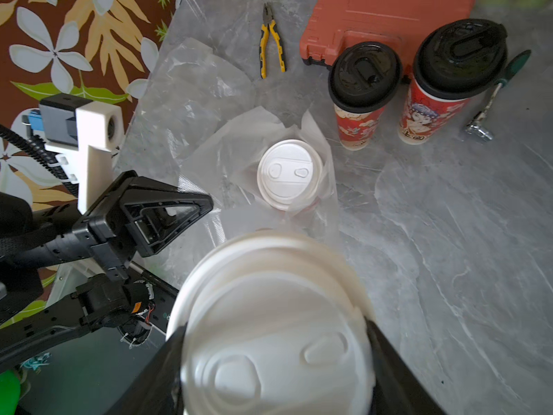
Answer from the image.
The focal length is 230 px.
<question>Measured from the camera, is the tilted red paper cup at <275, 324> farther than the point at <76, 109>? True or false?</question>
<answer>False.</answer>
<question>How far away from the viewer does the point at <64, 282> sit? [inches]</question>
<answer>23.5 inches, roughly.</answer>
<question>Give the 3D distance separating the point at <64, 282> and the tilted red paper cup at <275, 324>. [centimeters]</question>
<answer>Close to 78.8 centimeters.</answer>
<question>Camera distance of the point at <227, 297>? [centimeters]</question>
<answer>It's roughly 8.3 centimeters from the lens.</answer>
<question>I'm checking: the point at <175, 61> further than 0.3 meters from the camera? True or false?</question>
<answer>True.</answer>
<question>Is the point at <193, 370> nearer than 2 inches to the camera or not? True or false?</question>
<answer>False.</answer>
